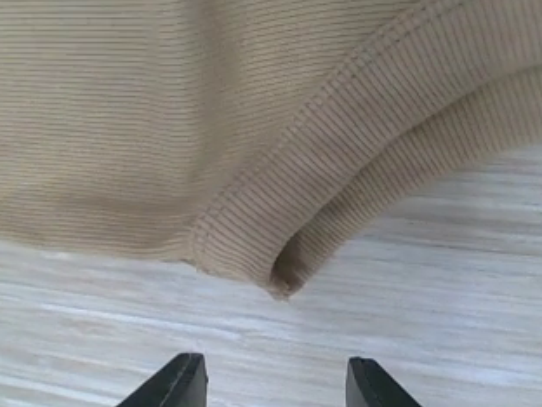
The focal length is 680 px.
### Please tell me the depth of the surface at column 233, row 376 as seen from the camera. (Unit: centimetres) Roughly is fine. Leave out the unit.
22

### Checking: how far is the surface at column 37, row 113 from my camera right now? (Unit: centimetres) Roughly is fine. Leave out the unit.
21

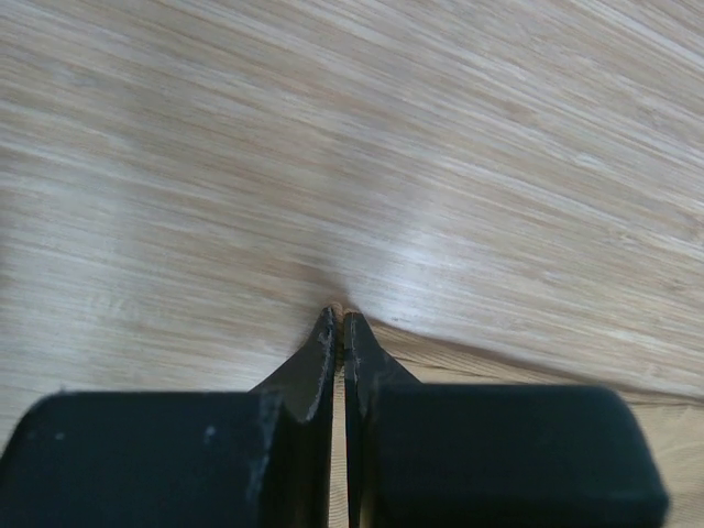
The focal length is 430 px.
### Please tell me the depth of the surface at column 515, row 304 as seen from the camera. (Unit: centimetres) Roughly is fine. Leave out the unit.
17

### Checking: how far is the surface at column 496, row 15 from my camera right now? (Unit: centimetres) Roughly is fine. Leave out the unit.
14

